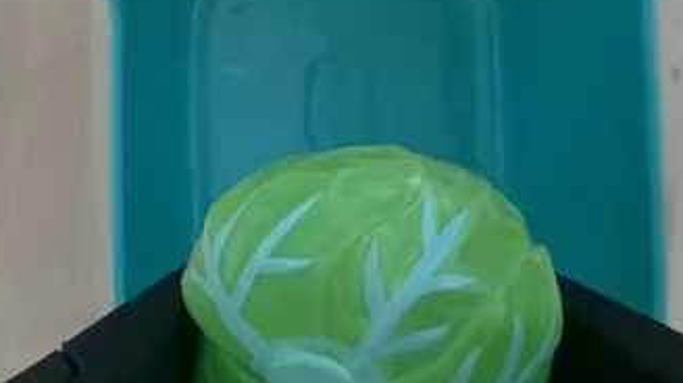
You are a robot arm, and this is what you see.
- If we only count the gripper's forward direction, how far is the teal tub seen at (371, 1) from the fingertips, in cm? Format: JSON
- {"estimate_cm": 8.5}
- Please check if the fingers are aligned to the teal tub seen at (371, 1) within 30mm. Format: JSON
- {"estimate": false}
